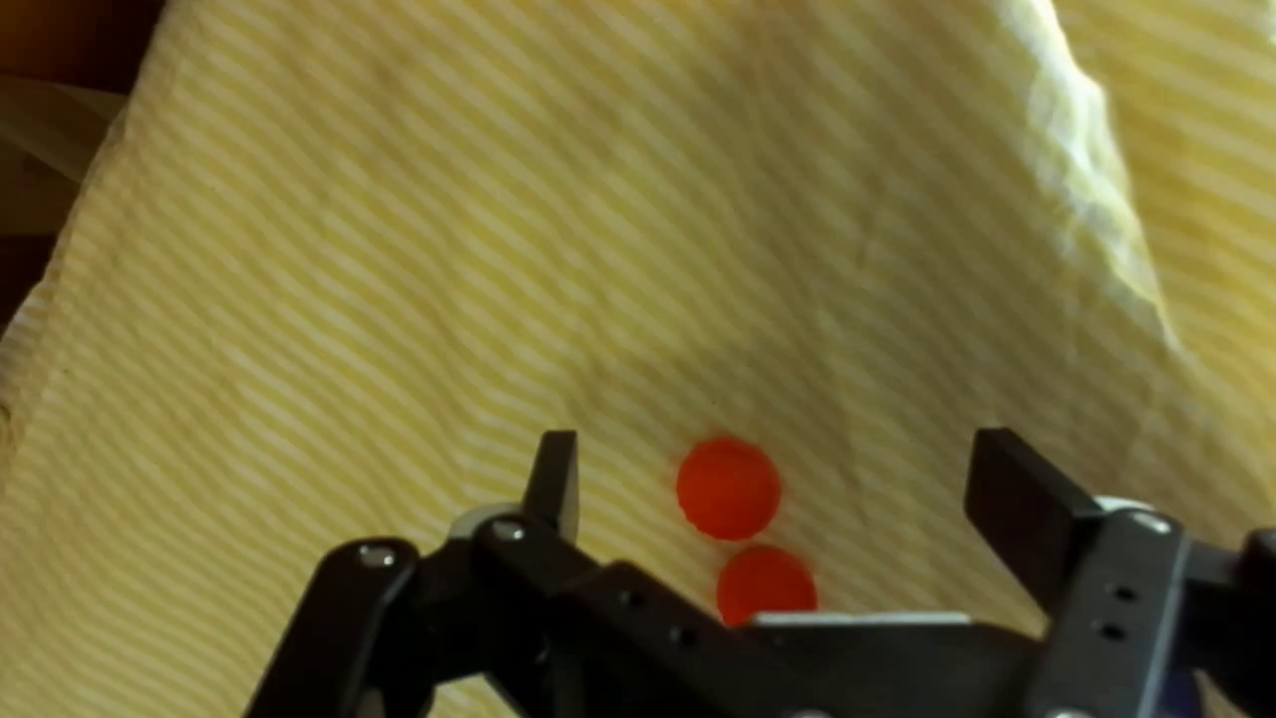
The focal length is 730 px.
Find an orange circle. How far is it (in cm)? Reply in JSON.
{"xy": [729, 477], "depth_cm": 22.1}
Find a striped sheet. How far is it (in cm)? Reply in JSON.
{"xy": [843, 230], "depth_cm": 19.2}
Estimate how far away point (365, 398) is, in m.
0.234
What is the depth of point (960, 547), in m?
0.219
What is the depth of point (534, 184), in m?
0.209
